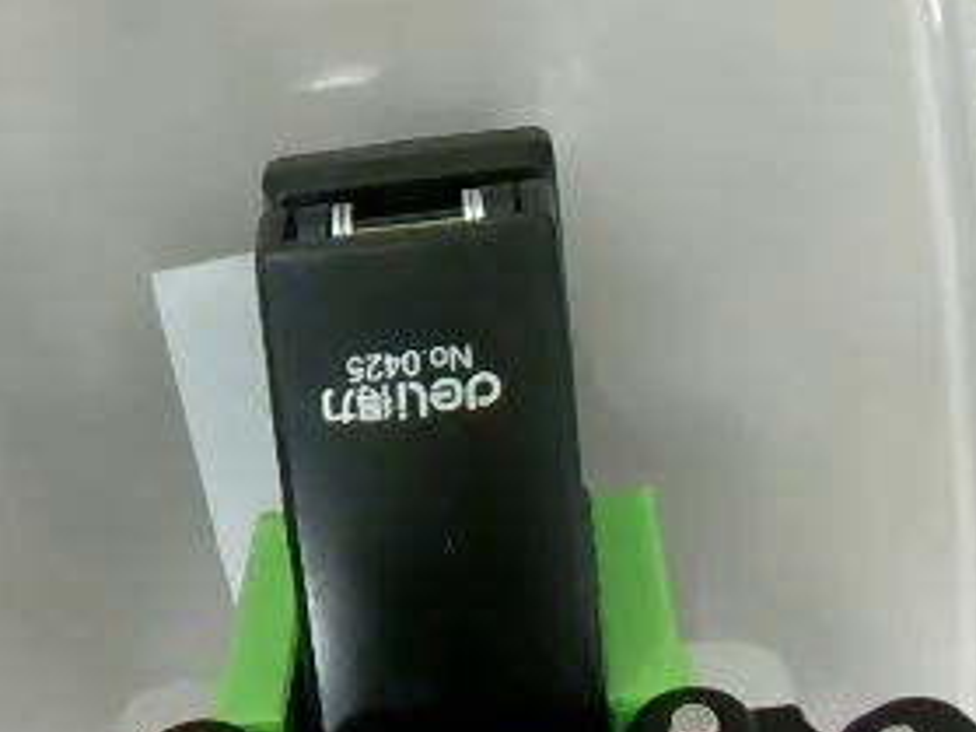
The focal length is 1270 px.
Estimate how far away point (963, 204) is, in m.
0.164
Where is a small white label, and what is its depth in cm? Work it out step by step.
Pixel: (418, 383)
Opposite edges: (324, 392), (498, 376)
Size in pixels = sqrt((498 - 324)^2 + (392 - 376)^2) = 175 px
Physical size ≈ 1.5 cm
Depth = focal length * physical size / size in pixels = 1270 * 1.5 / 175 = 10.9 cm
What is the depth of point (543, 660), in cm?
10.9
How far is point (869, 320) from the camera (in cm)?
16.8
